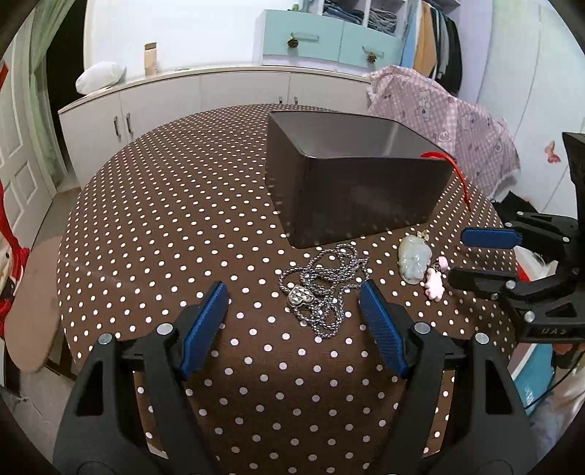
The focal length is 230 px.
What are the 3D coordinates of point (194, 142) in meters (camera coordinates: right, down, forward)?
(-0.132, -0.111, 0.265)

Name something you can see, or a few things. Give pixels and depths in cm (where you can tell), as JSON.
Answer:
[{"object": "polka-dot table", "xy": [164, 218], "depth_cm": 15.8}, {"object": "red cord", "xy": [459, 174]}, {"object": "grey metal box", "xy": [358, 197], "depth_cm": 13.5}, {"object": "pink checked cloth", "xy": [457, 120], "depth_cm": 59.1}, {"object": "silver chain necklace", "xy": [321, 292]}, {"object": "pale jade pendant", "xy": [413, 259], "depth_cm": 14.4}]

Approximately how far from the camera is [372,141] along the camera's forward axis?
0.714 ft

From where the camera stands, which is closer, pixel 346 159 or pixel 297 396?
pixel 297 396

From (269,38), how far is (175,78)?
43.4 centimetres

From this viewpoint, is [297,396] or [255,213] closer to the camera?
[297,396]

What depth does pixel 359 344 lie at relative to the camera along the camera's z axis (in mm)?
106

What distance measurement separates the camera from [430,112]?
68.2 centimetres

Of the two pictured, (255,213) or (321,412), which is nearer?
(321,412)

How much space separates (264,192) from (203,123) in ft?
0.739

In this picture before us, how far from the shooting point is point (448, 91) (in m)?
0.950

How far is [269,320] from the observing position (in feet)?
0.365

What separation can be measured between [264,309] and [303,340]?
2.7cm

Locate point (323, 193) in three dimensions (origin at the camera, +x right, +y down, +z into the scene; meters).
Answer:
(0.017, -0.018, 0.125)

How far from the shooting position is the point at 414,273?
5.40 inches

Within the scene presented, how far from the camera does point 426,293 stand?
0.426ft

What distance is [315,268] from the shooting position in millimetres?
140

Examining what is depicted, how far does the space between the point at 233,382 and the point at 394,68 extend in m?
1.245
